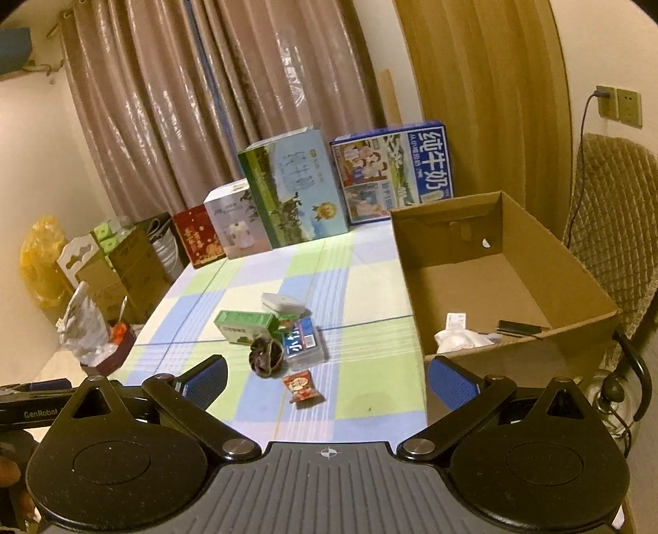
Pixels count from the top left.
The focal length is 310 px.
**please estimate depth for the cardboard box near (535, 279)
(in mm) Number only.**
398

**Not the pixel distance, the real one: how far is point (521, 163) from the cardboard box near (535, 279)? (in mm) Number only.**
538

**How far away from the viewer does point (552, 311) sit? (in mm) Number only.**
350

**Q: distance between point (227, 146) and point (103, 356)? (in mm) Number only.**
1195

**How distant is point (552, 311) from point (525, 319)? (in mm) Number only.**
47

**Tell me the depth offset from point (207, 352) to point (521, 163). (in mm) Number only.**
198

